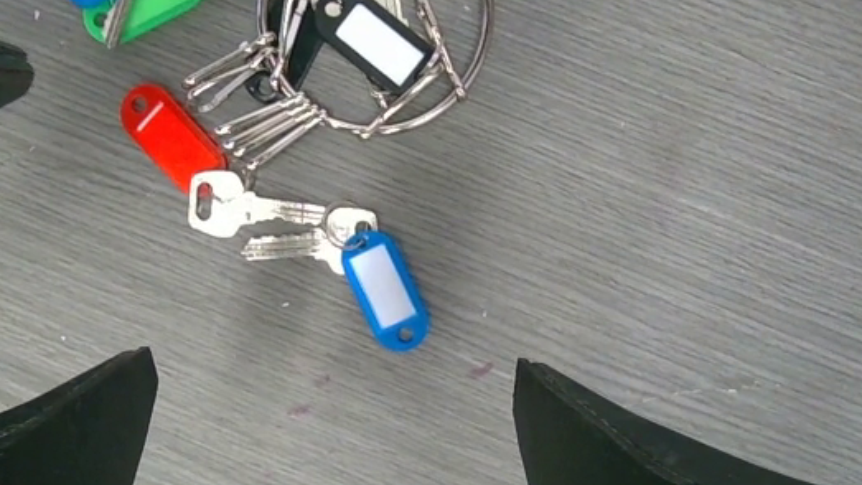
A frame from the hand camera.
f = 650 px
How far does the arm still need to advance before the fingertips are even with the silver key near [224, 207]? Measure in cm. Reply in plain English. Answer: Moving straight along its axis, the tool tip reaches the level of the silver key near [224, 207] after 10.2cm.
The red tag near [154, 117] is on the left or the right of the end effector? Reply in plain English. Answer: Aligning the TCP with the red tag near [154, 117] requires a shift to the left.
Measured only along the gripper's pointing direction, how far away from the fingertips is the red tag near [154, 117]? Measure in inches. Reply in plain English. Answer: The axial distance from the jaws to the red tag near [154, 117] is 4.8in.
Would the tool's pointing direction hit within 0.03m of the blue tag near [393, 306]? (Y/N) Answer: N
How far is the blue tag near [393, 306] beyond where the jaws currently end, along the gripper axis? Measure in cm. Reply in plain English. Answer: The approach depth from the fingertips to the blue tag near [393, 306] is about 7.2cm.
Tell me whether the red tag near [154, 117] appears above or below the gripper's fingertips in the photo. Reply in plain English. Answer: The red tag near [154, 117] appears above the gripper's fingertips in the photo.
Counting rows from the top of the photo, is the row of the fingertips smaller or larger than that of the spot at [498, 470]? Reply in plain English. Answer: The row number is smaller for the fingertips.
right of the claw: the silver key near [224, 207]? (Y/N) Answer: N
